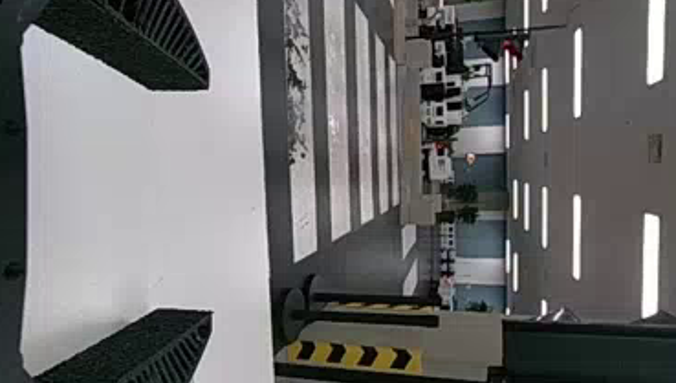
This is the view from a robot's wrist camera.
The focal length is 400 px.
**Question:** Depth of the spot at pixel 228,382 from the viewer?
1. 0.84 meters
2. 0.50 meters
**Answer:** 2

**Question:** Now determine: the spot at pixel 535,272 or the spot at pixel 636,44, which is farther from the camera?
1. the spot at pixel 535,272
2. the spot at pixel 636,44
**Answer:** 1

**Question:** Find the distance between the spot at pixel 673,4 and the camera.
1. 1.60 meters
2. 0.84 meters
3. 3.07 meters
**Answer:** 3

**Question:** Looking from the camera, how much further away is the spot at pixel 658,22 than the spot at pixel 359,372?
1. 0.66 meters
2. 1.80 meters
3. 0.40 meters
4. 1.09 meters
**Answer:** 2

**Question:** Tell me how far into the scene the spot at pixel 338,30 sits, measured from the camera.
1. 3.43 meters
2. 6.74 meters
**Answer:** 1

